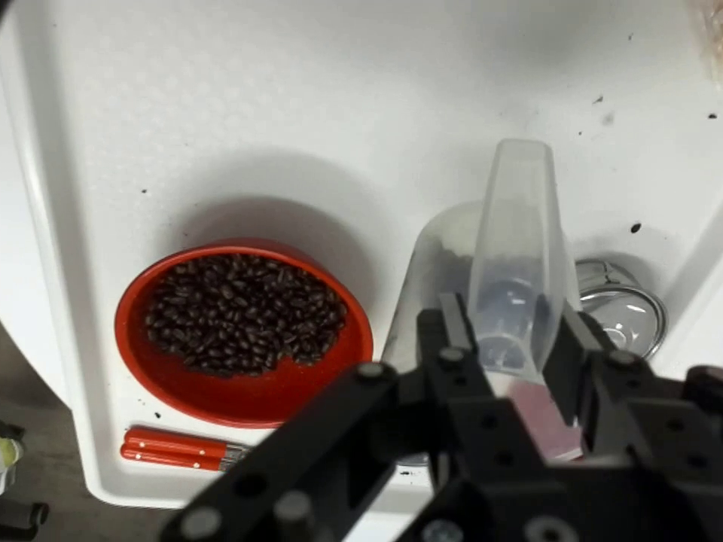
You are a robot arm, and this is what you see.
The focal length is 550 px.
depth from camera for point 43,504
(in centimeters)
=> 201.9
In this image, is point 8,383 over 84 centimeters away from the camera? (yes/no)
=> yes
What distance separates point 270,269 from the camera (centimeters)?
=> 36.8
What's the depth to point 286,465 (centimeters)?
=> 9.3
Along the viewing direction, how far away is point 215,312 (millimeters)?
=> 388
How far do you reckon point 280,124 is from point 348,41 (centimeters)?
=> 6.2
